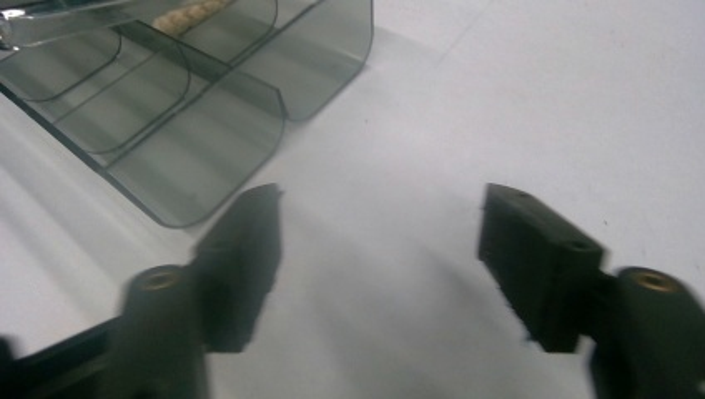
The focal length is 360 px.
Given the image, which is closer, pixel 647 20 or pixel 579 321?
pixel 579 321

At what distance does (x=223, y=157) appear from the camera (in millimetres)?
149

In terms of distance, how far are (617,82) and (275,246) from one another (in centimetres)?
16.1

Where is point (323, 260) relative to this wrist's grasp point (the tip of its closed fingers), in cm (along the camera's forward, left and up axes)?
(0.9, 1.8, -1.4)

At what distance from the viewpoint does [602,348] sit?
0.060m

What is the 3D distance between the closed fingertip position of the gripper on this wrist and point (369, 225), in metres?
0.015

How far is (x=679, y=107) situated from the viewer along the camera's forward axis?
0.475 ft

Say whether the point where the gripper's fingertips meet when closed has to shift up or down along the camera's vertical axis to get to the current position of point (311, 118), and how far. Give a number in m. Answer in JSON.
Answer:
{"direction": "up", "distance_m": 0.041}

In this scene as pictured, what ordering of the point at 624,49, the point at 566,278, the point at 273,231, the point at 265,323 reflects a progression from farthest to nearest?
the point at 624,49 → the point at 265,323 → the point at 273,231 → the point at 566,278

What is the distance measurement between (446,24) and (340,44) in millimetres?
56

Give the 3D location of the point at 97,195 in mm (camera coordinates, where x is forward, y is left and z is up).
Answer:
(144, 102, 1)

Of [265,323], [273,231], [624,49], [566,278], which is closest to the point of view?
[566,278]

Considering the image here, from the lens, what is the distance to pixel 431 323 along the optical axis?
0.354 feet

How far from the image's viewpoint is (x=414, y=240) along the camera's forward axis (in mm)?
122

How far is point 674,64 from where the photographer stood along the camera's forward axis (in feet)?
0.517

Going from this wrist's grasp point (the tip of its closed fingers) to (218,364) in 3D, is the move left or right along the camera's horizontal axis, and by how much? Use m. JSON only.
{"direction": "left", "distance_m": 0.048}

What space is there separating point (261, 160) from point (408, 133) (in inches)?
2.37

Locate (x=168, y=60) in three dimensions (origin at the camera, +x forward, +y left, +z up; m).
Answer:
(0.186, 0.095, 0.072)

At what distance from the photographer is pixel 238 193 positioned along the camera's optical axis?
0.138 meters

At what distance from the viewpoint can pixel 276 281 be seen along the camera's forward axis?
0.388 ft

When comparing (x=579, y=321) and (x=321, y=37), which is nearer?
(x=579, y=321)

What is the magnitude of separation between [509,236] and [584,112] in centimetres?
9.9

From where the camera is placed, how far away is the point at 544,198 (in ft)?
0.417

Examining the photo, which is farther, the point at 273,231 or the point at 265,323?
the point at 265,323

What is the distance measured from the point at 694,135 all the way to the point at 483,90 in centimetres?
7.9

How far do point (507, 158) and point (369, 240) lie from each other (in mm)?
62

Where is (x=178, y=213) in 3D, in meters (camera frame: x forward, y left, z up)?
(0.136, 0.065, -0.005)
